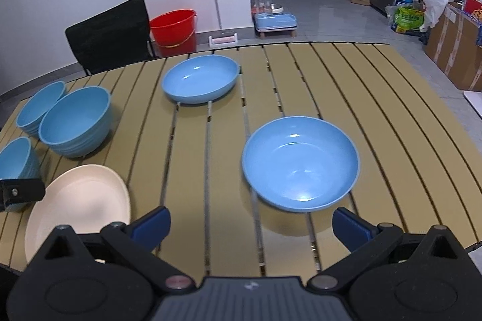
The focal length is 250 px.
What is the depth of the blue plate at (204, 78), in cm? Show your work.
True span ≈ 14.3 cm
Edge pixels: (164, 91), (239, 67)
Apparent span = sqrt((239 - 164)^2 + (91 - 67)^2) = 79 px
Depth = focal length * true span / apparent span = 250 * 14.3 / 79 = 45.3 cm
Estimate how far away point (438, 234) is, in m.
0.070
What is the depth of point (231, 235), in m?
0.267
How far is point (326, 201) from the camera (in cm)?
27.3
